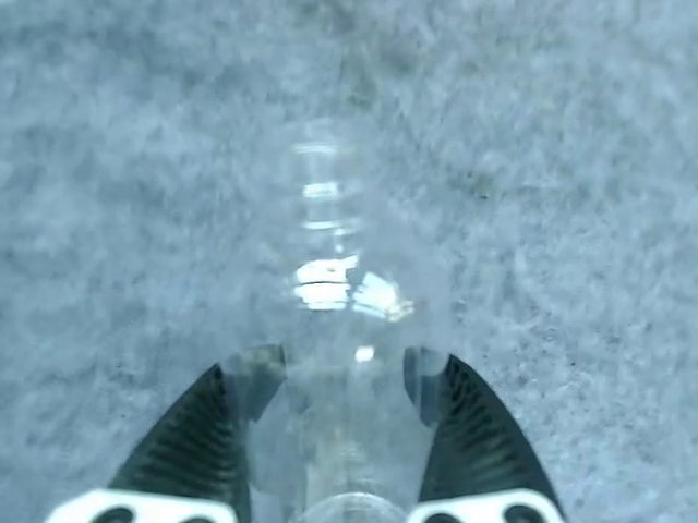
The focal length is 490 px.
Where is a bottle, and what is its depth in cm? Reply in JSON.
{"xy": [354, 300], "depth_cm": 12.5}
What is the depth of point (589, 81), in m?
0.137
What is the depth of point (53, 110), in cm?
12.9
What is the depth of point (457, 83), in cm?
13.5
